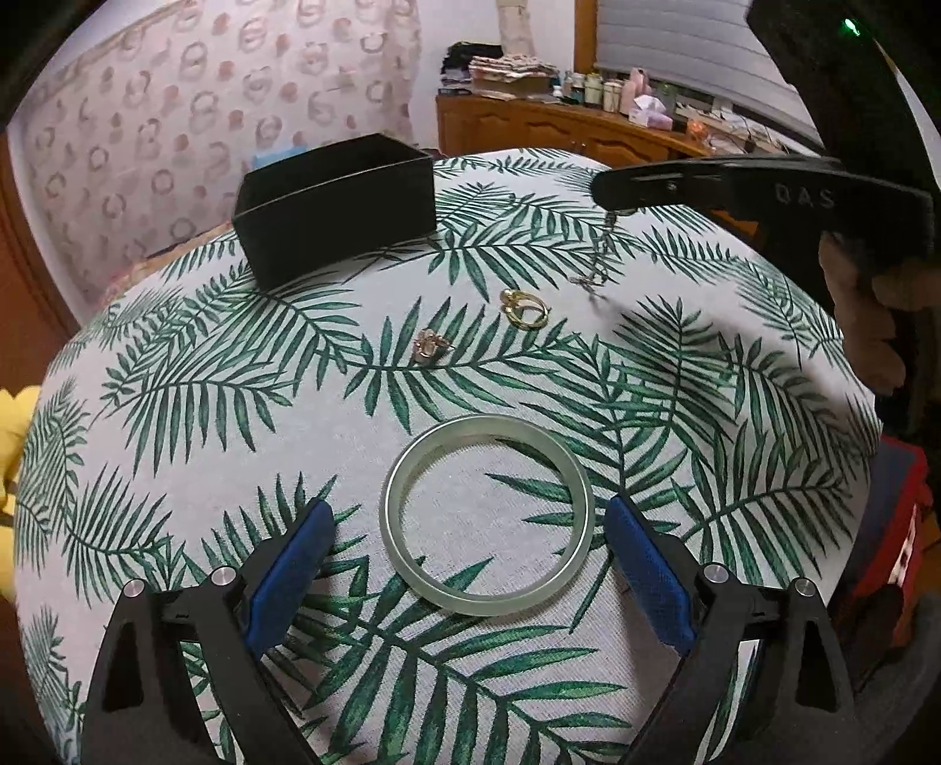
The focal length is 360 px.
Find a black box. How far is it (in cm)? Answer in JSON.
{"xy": [318, 208], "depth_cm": 17.8}
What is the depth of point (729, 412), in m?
0.141
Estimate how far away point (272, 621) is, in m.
0.065
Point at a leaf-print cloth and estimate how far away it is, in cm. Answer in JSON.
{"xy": [207, 405], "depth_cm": 14.7}
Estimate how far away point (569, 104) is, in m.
1.194
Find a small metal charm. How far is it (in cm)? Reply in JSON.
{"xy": [514, 301], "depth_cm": 18.0}
